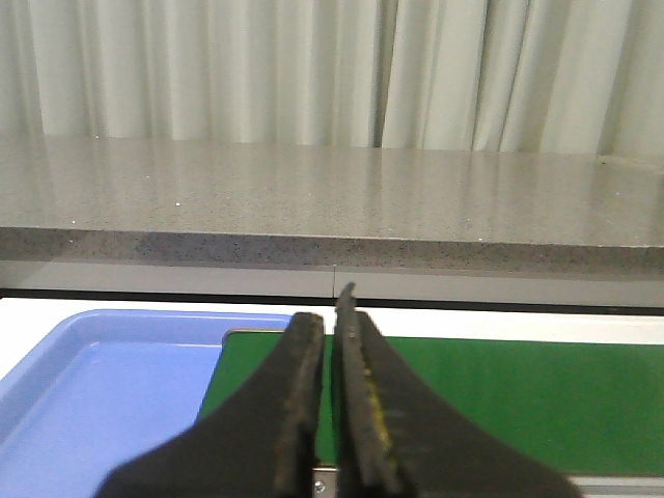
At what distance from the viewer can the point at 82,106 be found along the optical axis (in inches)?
42.52

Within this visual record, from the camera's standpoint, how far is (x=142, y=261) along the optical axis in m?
0.624

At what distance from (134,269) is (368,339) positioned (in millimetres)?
591

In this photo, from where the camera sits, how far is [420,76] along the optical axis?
1.055 metres

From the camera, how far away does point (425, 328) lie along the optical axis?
598 millimetres

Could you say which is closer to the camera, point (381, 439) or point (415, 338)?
point (381, 439)

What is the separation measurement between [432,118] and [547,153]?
25.0 centimetres

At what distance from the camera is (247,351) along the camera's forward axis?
42.3 centimetres

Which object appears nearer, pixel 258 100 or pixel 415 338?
pixel 415 338

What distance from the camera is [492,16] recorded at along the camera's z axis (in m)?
1.017

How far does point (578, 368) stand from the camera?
41.6 cm

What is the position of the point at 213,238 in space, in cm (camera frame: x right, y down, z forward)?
(-14.2, 1.2, 60.9)

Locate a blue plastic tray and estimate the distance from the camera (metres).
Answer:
(94, 398), 0.461 metres

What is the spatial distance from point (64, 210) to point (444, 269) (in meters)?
0.488

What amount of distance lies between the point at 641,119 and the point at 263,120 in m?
0.764

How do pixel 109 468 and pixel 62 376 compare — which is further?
pixel 62 376

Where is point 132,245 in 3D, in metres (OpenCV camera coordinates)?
(-0.239, 0.021, 0.614)

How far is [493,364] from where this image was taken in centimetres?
41.8
